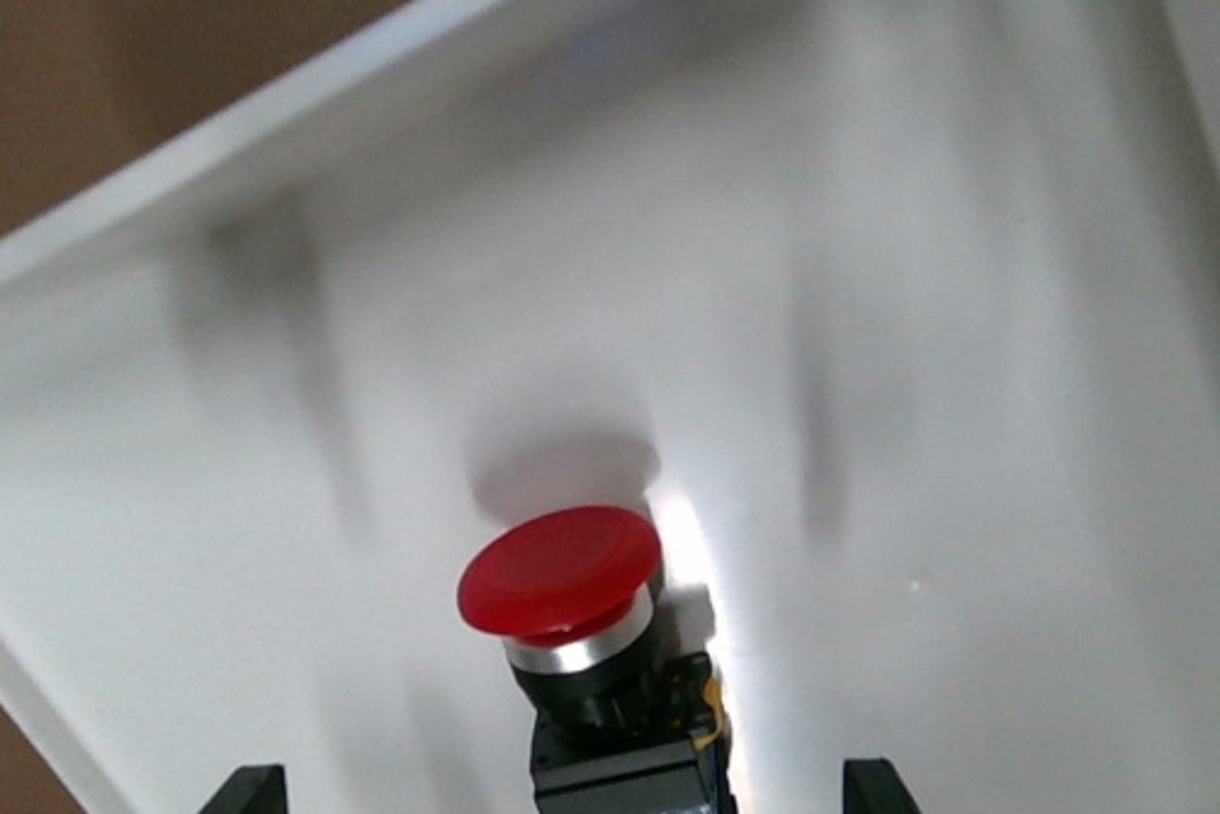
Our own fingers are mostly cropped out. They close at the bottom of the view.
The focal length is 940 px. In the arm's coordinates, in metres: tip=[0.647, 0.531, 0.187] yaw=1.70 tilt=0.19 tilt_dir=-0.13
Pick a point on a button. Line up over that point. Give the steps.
Button: at (586, 701)
Where the gripper would land: (572, 733)
Gap right in the picture ≈ 0.003 m
Gap up in the picture ≈ 0.009 m
Picture right, in the arm's axes = (cos(yaw), sin(yaw)) = (cos(1.70), sin(1.70)) = (-0.129, 0.992)
Picture up, in the arm's axes = (-sin(yaw), cos(yaw)) = (-0.992, -0.129)
Move = gap right × picture right + gap up × picture up = 0.003 × (-0.129, 0.992) + 0.009 × (-0.992, -0.129) = (-0.009, 0.002) m
Target = tip + move = (0.647, 0.531) + (-0.009, 0.002) = (0.638, 0.533) m
Distance to move = √((-0.009)² + 0.002²) = 0.009 m
Lined up to begin with (within 0.02 m)? 0.009 < 0.02, so yes
